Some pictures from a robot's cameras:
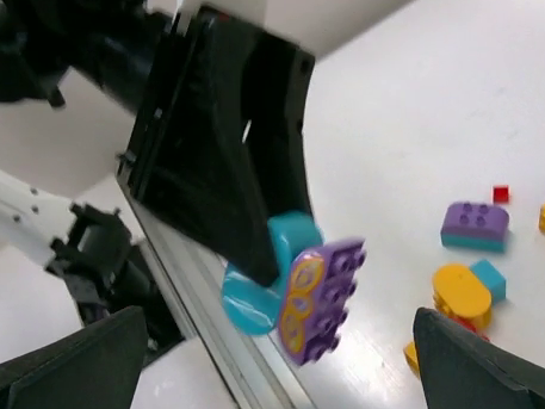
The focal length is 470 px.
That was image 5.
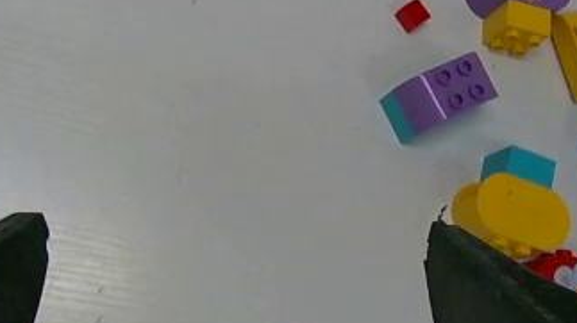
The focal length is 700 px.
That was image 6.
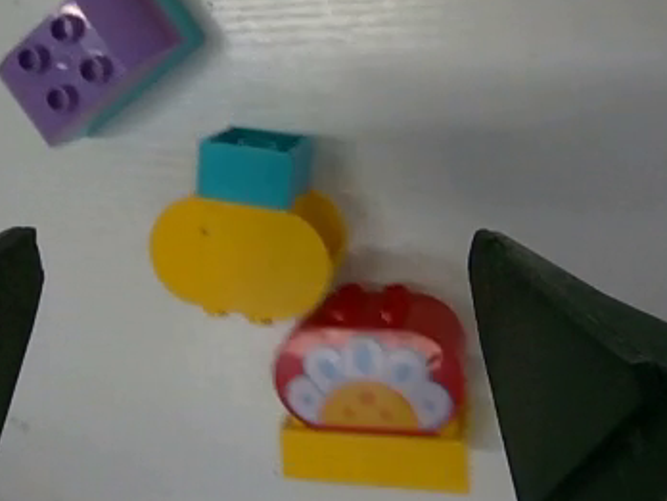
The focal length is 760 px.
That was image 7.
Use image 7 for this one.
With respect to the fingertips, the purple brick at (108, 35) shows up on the left side of the frame.
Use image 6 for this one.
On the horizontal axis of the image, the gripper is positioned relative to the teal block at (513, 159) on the left.
